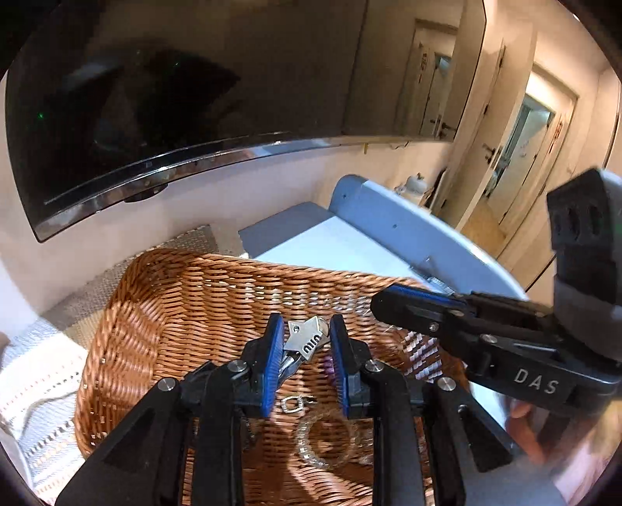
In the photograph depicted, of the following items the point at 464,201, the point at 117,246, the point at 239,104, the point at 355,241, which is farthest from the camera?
the point at 464,201

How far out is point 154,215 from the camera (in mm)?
204

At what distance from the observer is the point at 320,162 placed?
1.227 ft

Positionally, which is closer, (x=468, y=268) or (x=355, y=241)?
(x=468, y=268)

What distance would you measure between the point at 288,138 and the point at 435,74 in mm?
323

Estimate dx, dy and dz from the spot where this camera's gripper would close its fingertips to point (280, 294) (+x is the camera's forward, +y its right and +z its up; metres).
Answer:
(0.075, -0.025, 0.004)

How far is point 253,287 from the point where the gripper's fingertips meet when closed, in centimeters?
8.5

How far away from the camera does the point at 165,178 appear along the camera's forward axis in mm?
94

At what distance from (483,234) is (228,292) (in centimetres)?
309.5

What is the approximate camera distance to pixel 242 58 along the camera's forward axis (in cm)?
8.3

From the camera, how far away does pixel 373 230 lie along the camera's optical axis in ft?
1.220

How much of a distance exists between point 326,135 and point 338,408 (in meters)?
0.212

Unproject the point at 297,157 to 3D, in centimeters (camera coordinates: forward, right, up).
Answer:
(32.5, -1.8, 14.7)

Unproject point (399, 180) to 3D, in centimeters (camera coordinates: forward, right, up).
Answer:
(77.6, 32.0, 27.8)

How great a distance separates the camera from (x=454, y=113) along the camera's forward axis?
1.539 feet

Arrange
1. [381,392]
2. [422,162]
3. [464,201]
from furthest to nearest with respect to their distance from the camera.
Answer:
[464,201] → [422,162] → [381,392]

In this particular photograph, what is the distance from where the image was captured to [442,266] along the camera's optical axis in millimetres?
317

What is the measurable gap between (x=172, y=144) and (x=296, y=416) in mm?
192

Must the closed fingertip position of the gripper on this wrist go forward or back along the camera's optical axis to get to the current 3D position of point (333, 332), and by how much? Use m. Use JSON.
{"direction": "back", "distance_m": 0.024}

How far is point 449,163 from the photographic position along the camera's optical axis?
5.451ft

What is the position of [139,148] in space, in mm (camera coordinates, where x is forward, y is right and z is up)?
(76, -74, 48)

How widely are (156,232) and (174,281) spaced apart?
0.071m

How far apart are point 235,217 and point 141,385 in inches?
9.14

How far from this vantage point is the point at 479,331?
0.076 meters

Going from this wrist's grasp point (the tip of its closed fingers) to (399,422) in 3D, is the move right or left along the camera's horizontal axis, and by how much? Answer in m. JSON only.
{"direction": "right", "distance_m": 0.025}

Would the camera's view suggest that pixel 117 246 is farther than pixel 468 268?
No

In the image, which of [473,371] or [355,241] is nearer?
[473,371]
